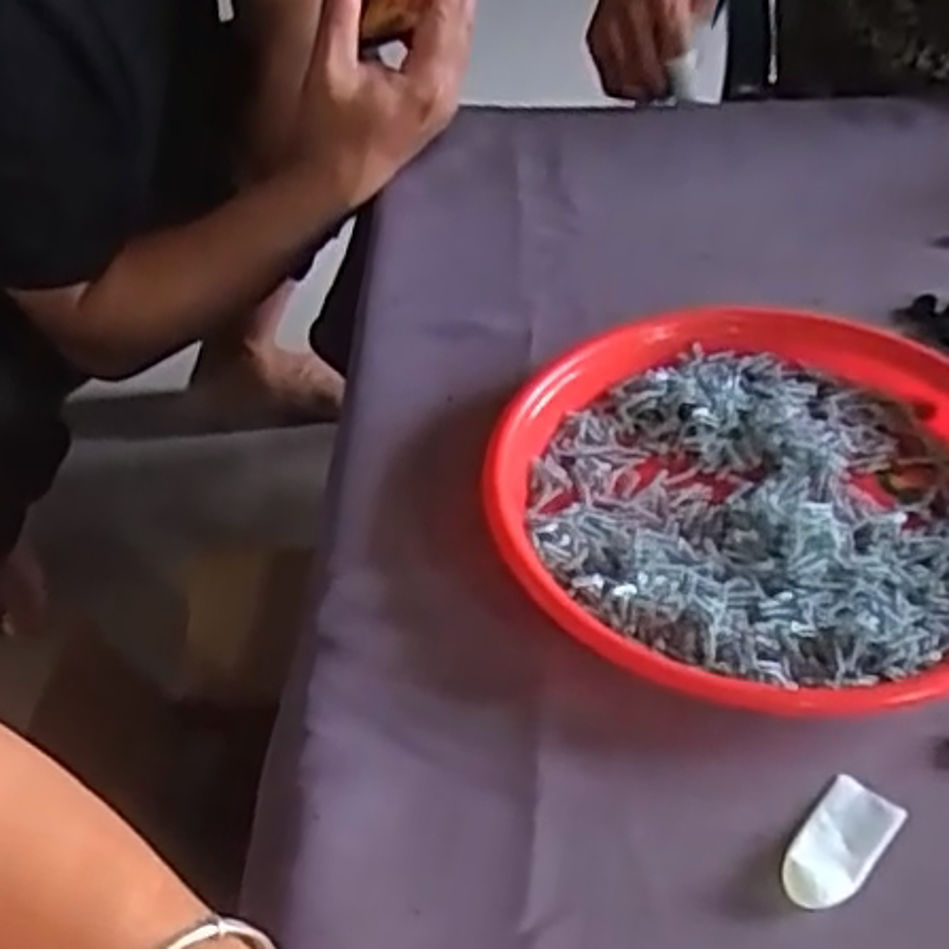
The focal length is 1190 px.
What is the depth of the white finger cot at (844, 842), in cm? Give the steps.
Endpoints: (874, 791), (796, 905)
True size ~ 4.9 cm
Apparent size = sqrt((874 - 796)**2 + (905 - 791)**2) = 138 px
Depth = focal length * true size / apparent size = 1190 * 4.9 / 138 = 42.3 cm
